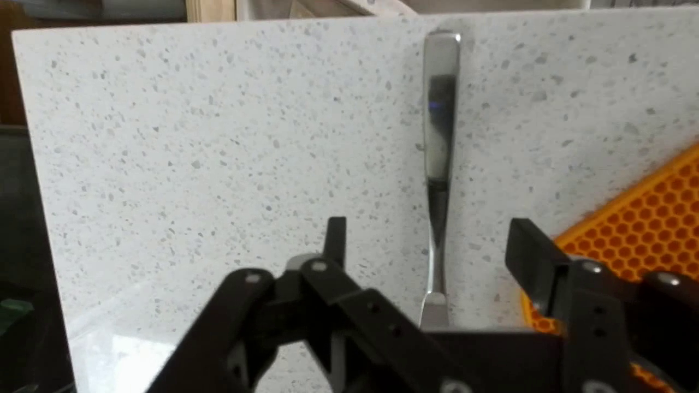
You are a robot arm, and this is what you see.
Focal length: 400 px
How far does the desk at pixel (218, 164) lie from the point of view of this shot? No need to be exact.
Depth: 21 cm.
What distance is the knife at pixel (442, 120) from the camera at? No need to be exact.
That's 18 cm.
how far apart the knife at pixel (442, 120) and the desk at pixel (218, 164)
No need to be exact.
Looks like 12 cm.
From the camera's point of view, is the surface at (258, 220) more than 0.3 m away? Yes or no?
No
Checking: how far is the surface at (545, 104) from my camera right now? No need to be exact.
Roughly 17 cm from the viewpoint.
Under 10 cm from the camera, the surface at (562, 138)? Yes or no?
No
